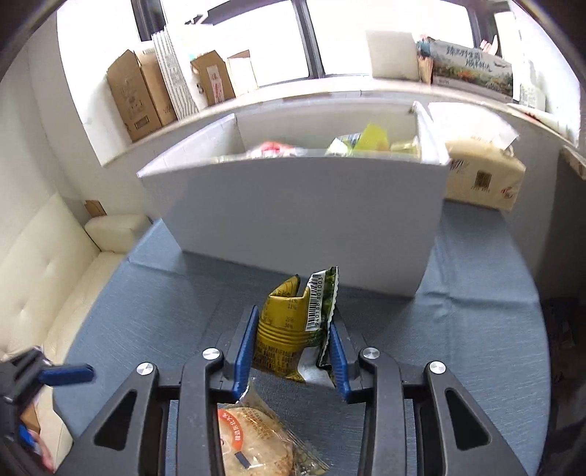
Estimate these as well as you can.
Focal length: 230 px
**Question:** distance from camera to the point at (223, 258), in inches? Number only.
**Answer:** 9.8

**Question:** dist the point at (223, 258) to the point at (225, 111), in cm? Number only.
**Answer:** 32.7

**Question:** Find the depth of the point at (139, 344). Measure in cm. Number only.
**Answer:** 18.8

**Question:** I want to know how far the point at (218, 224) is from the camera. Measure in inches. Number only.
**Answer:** 7.9

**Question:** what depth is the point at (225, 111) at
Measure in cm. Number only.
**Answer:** 38.1

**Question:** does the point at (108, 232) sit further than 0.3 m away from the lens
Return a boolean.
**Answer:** True

